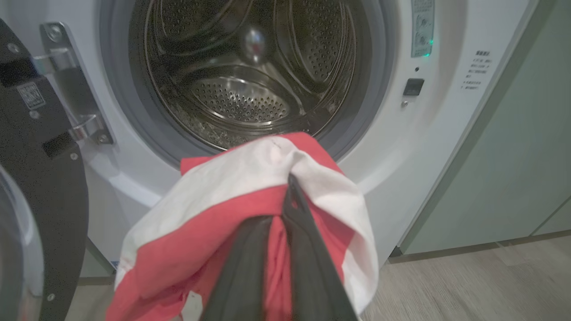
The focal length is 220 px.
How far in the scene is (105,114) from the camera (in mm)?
266

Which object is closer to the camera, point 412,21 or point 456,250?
point 412,21

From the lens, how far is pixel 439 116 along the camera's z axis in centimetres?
29.3

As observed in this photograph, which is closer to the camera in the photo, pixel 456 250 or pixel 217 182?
pixel 217 182

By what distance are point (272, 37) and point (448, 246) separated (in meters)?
0.70

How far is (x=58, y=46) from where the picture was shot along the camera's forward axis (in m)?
0.21

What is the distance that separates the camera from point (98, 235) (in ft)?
1.24

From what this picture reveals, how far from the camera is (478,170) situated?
378 millimetres

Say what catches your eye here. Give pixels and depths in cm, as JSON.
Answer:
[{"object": "perforated metal drum", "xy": [241, 88], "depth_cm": 64.4}]

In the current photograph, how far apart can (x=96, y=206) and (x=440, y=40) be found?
529 mm

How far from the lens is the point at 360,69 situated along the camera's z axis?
0.28 metres

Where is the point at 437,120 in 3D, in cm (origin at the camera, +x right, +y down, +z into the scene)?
(21.0, -4.7, 29.7)

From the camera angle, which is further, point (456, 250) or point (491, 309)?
point (456, 250)

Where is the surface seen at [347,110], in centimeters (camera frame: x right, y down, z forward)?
(9.2, -6.4, 32.1)

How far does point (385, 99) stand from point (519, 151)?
289 millimetres

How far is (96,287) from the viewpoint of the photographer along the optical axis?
52.9cm

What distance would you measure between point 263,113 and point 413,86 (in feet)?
1.49

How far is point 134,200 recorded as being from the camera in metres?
0.33
